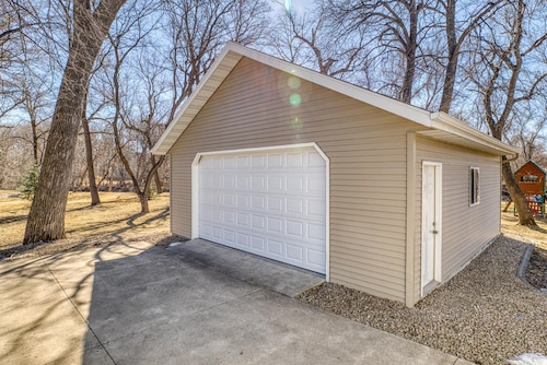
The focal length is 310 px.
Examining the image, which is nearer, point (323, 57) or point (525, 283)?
point (525, 283)

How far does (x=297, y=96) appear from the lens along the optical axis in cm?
552

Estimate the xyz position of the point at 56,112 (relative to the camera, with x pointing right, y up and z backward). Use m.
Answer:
(-5.63, 1.86, -8.69)

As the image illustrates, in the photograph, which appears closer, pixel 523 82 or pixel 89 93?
pixel 523 82

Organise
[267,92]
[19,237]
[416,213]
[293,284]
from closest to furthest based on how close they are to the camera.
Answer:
1. [416,213]
2. [293,284]
3. [267,92]
4. [19,237]

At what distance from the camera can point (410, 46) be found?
35.4 feet

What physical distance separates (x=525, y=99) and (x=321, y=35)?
8139 mm

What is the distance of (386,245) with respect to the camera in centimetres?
438

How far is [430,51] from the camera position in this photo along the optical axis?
11042 millimetres

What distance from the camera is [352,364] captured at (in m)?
3.00

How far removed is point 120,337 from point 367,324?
9.44ft

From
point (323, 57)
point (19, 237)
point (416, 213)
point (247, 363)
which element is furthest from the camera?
point (323, 57)

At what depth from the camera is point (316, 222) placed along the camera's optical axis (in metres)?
5.50

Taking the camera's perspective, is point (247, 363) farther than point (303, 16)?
No

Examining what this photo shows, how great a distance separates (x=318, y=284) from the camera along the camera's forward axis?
5.03 metres

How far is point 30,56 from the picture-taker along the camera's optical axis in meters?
5.45

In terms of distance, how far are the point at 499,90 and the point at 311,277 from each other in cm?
1081

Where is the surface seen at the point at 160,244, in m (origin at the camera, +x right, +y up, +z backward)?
(-2.88, -1.59, -8.37)

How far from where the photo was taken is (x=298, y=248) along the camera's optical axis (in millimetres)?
5892

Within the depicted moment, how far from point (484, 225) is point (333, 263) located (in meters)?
5.24

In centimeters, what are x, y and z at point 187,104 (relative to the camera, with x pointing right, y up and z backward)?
(-207, 193, -782)

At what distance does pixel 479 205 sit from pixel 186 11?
15.2 m

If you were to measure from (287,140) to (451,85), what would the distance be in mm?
7570
